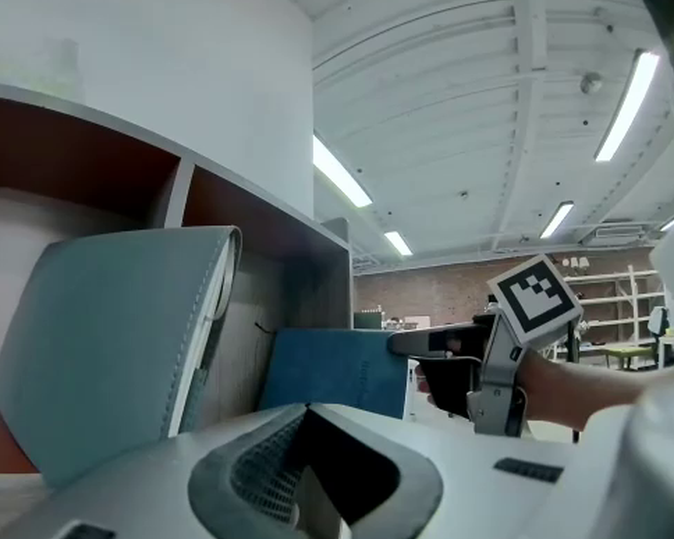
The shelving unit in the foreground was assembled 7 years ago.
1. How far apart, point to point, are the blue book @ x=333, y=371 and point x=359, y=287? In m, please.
~5.35 meters
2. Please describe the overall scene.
The photo shows an indoor space with a white ceiling, long bright light fixtures and a brick wall in the distance. In the foreground, a grey-green book and a blue book are positioned at a shelving unit with dark reddish-brown inner surfaces. A person's arm extends from the right beside a gripper device bearing a square black-and-white marker.
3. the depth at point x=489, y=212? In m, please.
~3.16 meters
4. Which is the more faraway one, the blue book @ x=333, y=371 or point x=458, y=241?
point x=458, y=241
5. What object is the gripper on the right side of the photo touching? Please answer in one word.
Book
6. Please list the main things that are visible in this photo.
The photo shows two books, a shelving unit, gripper devices, a square black-and-white marker, a person's arm, ceiling lights and white racks in the background.
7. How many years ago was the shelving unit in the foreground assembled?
The shelving unit in the foreground was assembled 7 years ago.
